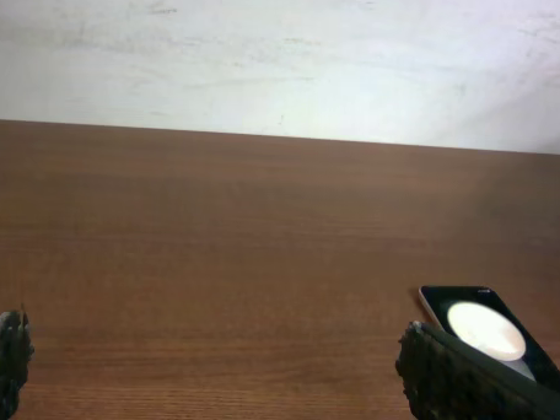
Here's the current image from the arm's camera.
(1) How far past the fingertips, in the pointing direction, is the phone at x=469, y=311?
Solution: 7.4 inches
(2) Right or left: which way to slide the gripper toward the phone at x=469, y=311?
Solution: Right
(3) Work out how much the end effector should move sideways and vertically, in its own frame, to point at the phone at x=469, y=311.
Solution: Right 8.2 inches / down 6.3 inches
